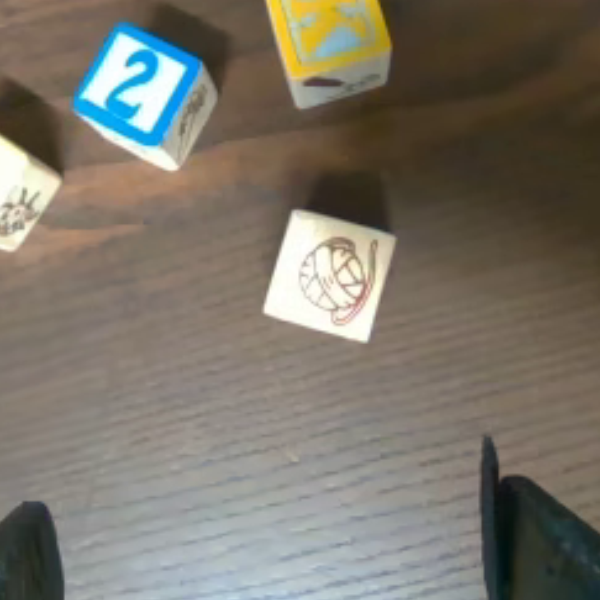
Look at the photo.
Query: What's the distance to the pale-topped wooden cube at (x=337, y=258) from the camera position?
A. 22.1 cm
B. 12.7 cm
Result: A.
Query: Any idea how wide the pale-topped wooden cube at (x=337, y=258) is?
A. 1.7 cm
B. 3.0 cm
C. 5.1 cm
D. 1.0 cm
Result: B.
